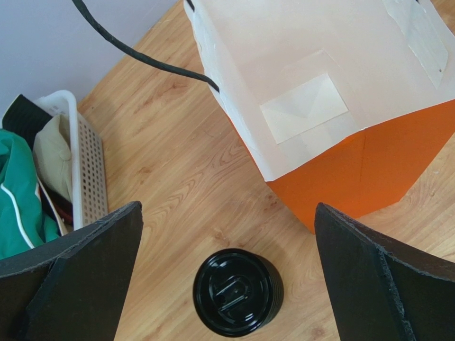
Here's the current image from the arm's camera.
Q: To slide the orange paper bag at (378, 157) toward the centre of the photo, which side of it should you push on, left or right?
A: right
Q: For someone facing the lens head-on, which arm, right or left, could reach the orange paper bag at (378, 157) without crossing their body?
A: left
